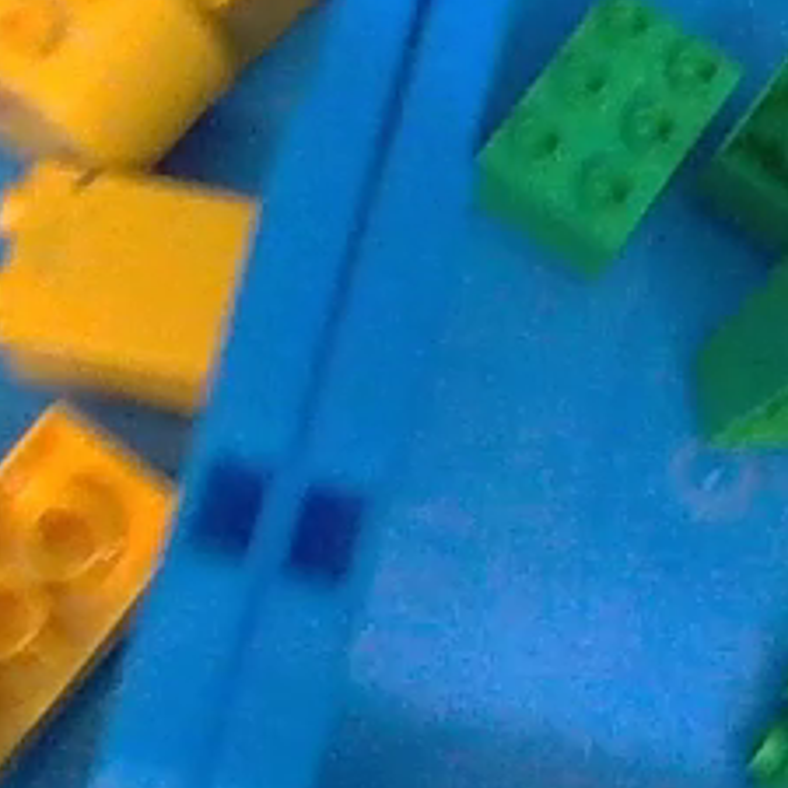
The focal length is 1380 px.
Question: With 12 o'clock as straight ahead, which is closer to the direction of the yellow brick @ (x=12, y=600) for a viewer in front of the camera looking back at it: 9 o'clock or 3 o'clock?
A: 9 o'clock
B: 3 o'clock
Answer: B

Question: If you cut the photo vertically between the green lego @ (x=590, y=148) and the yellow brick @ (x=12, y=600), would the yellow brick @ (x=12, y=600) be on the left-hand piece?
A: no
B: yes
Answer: B

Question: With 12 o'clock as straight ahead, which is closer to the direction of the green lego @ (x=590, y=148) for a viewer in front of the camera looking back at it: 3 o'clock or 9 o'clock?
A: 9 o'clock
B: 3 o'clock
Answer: A

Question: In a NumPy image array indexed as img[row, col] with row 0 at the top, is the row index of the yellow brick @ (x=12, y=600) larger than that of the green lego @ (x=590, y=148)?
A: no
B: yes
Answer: B

